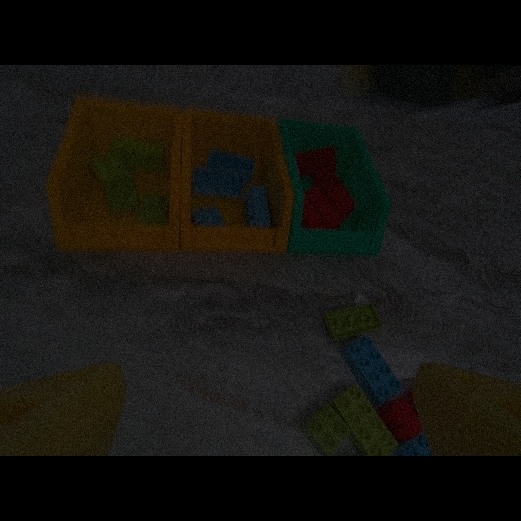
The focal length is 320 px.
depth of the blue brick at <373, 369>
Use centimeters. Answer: 33.0 centimeters
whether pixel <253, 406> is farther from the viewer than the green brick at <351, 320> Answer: no
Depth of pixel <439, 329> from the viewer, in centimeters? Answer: 39.4 centimeters
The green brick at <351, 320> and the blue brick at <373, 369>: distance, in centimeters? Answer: 5.9 centimeters
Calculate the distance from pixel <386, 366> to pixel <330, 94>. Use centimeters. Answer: 52.5 centimeters
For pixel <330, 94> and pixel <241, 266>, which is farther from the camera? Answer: pixel <330, 94>
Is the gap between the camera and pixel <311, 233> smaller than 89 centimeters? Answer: yes
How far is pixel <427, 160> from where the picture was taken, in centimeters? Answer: 58.4 centimeters
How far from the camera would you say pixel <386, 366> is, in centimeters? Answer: 33.1 centimeters
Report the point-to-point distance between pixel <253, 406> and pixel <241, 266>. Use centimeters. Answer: 15.5 centimeters
